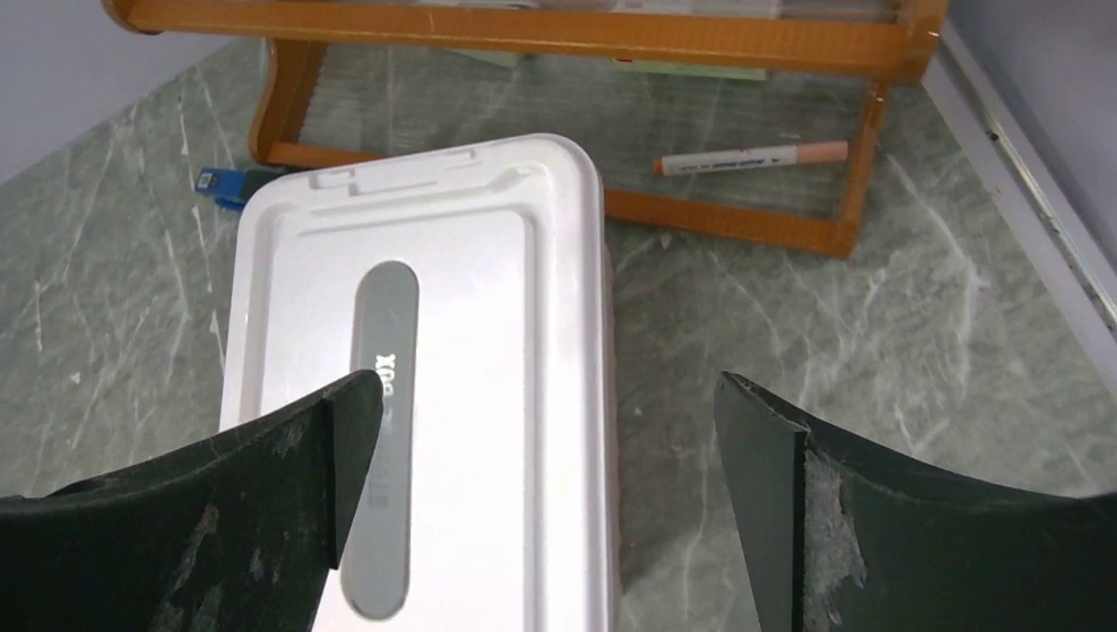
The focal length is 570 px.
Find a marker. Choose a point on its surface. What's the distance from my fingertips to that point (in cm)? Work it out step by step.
Where the fingertips would meet: pixel (546, 385), depth: about 14.9 cm
Marker: pixel (812, 152), depth: about 36.5 cm
Forward = object depth - fingertip depth = 36.5 - 14.9 = 21.6 cm
Right of the fingertips: about 16.2 cm
Down from the fingertips: about -12.2 cm
Distance = sqrt(forward^2 + right^2 + down^2) = sqrt(21.6^2 + 16.2^2 + (-12.2)^2) = 29.6 cm
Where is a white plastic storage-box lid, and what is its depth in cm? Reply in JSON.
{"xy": [420, 273], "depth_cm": 28.4}
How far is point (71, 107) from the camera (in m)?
0.59
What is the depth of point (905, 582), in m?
0.07
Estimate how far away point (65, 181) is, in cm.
62.0
